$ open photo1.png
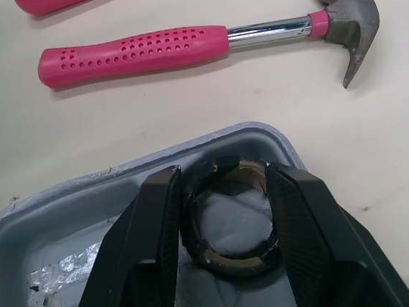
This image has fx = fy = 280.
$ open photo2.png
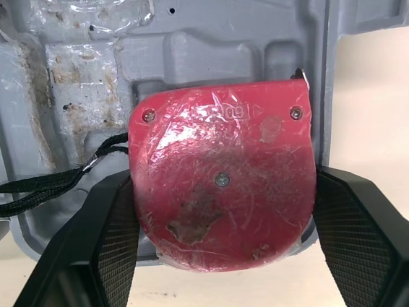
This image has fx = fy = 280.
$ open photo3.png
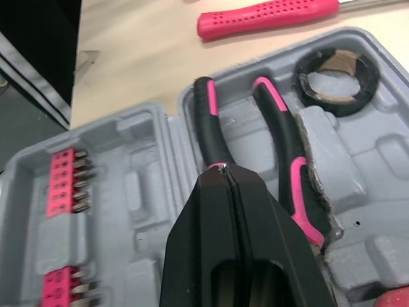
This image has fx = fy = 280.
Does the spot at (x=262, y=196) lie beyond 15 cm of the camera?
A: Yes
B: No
B
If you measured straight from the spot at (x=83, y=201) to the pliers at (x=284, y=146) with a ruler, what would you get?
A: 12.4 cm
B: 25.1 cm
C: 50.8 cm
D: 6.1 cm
A
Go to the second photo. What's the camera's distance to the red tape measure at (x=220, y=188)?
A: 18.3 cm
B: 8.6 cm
B
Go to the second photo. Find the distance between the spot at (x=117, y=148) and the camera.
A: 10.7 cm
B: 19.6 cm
A
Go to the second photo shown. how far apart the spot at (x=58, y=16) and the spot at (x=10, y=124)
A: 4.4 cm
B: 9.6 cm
A
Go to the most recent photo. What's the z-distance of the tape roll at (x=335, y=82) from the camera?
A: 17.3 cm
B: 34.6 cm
A
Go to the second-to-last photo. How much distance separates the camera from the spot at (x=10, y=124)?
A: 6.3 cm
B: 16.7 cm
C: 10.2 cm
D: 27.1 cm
C
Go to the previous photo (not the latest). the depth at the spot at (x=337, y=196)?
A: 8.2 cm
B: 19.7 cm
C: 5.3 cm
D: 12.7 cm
A
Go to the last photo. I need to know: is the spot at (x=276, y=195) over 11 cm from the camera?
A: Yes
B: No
A
